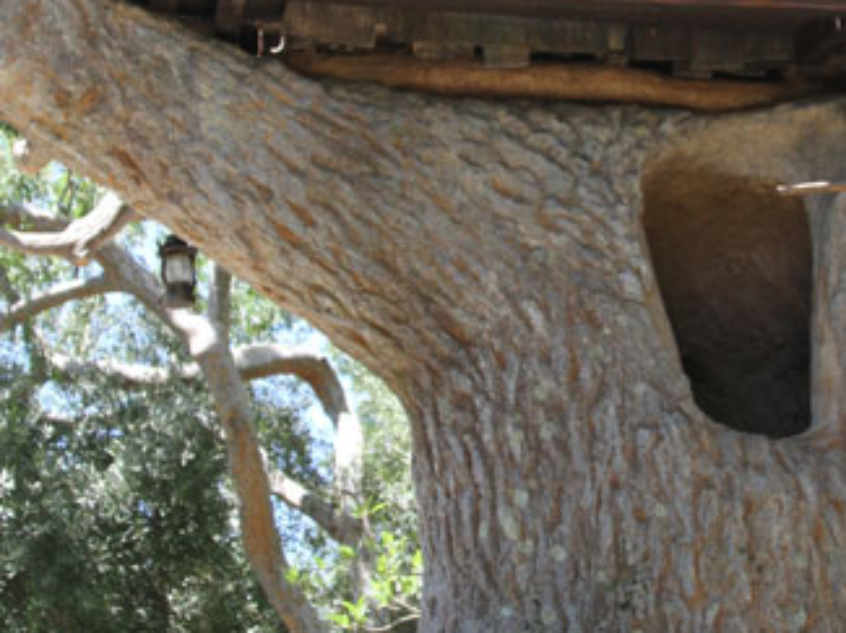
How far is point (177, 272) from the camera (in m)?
10.961
